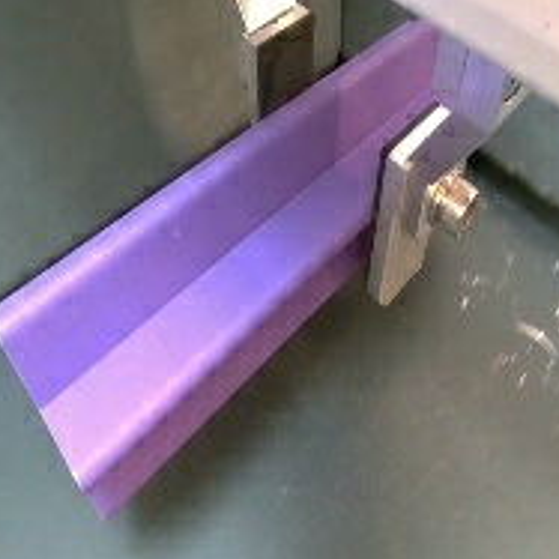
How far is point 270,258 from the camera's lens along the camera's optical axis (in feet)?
0.419

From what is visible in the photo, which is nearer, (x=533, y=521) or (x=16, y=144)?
(x=533, y=521)

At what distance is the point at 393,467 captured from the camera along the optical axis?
0.132 metres

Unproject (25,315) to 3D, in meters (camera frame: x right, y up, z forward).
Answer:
(-0.053, -0.006, 0.100)

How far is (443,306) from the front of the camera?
162mm

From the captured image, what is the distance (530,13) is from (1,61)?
16.3 centimetres

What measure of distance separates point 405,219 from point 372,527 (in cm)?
6.3

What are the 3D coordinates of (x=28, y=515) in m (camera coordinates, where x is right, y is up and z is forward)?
(-0.069, -0.049, 0.129)

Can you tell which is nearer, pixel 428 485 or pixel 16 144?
pixel 428 485

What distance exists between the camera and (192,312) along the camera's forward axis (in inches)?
4.68

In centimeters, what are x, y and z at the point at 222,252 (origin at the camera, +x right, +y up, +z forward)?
(-1.5, 0.5, 12.9)

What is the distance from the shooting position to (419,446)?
0.443ft

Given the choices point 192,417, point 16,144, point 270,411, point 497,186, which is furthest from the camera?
point 497,186

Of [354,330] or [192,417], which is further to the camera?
[354,330]

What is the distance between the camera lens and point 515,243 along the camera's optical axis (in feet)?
0.579

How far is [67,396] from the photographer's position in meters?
0.108

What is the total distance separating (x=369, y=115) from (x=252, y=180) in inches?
2.14

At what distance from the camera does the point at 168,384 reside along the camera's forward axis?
108 mm

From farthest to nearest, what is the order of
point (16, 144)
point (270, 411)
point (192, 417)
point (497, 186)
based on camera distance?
1. point (497, 186)
2. point (16, 144)
3. point (270, 411)
4. point (192, 417)

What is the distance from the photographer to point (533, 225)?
18.2cm

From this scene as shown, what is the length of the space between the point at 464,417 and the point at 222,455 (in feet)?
0.242

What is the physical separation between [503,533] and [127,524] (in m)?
0.102

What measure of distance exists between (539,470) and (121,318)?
120 millimetres
